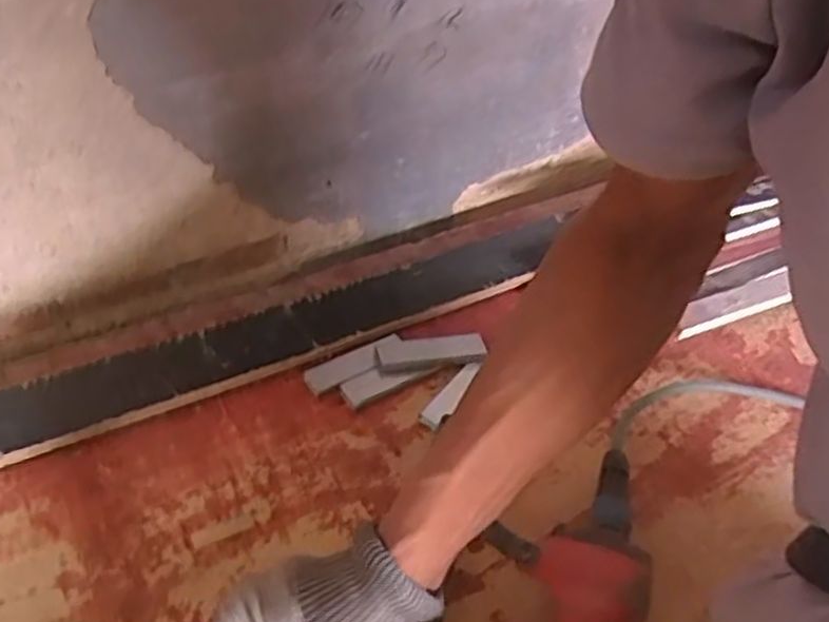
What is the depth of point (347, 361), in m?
0.693
